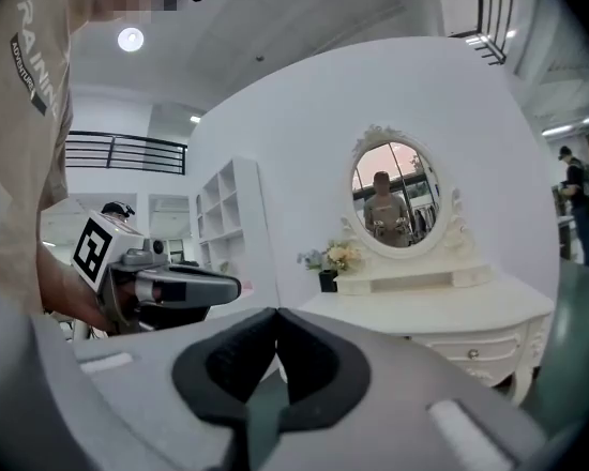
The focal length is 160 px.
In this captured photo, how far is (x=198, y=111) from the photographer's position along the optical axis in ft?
11.243

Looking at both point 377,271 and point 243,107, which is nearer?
point 377,271

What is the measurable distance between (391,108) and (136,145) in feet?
14.596

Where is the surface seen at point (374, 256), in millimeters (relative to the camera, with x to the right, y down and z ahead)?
(444, 117, 868)

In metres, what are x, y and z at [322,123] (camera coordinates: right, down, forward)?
(0.222, -0.799, 1.020)

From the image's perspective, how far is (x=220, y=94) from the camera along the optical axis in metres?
3.177

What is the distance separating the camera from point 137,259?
0.424 ft

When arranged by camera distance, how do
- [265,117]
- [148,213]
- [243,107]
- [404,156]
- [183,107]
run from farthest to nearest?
[183,107]
[148,213]
[243,107]
[265,117]
[404,156]

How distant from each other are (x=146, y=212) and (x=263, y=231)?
2.595 metres

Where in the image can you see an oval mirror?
(396,193)

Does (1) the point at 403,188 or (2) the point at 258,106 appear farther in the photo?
(2) the point at 258,106

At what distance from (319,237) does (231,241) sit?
105.6 centimetres

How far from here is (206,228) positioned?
1.671 meters

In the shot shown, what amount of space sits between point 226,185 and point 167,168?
2731mm

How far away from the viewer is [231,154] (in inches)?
69.61

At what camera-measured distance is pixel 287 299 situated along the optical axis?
1.321 meters

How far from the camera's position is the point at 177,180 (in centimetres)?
279.4

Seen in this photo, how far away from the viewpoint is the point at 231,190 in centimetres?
147.6
